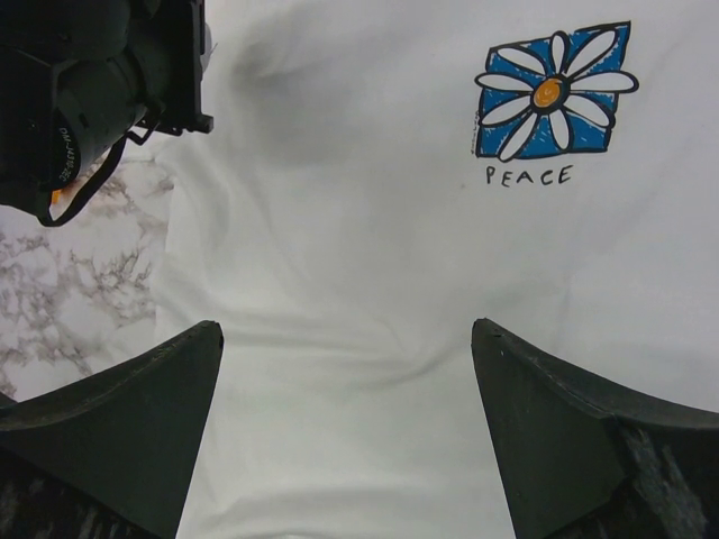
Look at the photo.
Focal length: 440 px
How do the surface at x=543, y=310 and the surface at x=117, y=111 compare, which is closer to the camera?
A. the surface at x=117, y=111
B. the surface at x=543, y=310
A
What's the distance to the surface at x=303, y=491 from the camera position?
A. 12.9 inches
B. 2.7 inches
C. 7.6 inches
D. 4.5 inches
A
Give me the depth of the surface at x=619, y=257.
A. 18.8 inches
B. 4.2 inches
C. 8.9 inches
C
